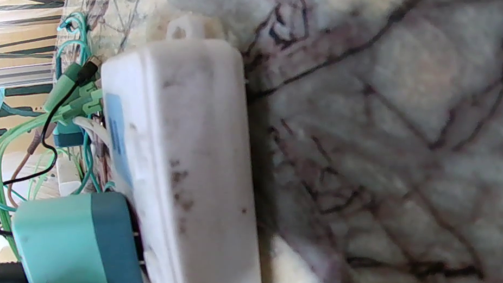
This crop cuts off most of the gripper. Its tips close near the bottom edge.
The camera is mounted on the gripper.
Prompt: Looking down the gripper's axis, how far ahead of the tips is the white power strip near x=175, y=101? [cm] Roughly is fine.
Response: Roughly 2 cm ahead of the tips.

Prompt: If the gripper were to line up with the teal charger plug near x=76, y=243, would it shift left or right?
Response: Going by the photo, left.

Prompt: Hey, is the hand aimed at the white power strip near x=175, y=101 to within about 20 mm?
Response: No.

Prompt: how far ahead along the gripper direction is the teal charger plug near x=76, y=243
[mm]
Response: About 14 mm, forward only.

